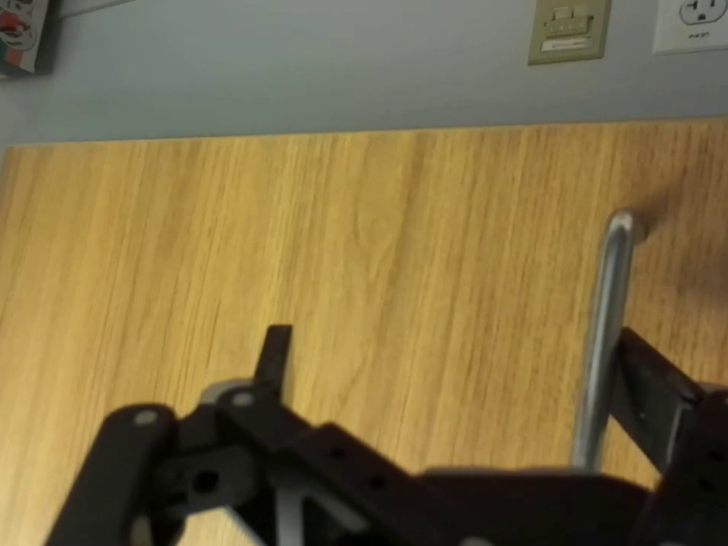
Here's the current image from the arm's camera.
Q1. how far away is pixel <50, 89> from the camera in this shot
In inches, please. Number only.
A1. 43.5

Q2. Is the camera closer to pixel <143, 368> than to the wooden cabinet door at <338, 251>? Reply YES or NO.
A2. NO

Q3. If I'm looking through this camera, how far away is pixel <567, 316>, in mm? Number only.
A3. 189

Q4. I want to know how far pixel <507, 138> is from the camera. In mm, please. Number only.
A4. 209

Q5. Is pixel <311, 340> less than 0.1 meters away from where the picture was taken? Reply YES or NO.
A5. NO

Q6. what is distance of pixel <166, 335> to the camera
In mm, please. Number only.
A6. 286

